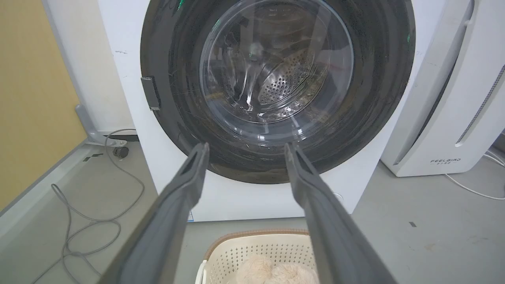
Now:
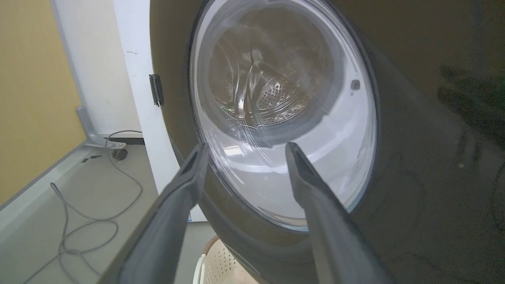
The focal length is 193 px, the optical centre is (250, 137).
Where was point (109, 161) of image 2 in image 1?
[110, 160]
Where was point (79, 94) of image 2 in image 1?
[77, 92]
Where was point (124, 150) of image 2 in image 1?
[126, 148]
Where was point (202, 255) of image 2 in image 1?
[204, 260]
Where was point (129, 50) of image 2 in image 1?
[118, 49]
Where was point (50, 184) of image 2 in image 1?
[51, 185]
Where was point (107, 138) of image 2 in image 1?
[107, 135]
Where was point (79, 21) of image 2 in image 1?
[72, 16]
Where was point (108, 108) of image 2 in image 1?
[107, 106]
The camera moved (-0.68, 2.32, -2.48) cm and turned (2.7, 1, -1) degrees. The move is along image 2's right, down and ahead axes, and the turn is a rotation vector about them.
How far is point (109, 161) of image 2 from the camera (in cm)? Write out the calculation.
Match in image 1: (110, 160)
Lens distortion: small
Without the rotation = (110, 160) rotated by (-2.7, -1, 1) degrees = (103, 167)
Parallax in x = 103 - 109 = -6 px, too small to triangulate
Depth by eye ≈ 95.4 cm
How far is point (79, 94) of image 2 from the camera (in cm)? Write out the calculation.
Match in image 1: (77, 92)
Lens distortion: too large to triangulate
Depth by eye ≈ 89.7 cm
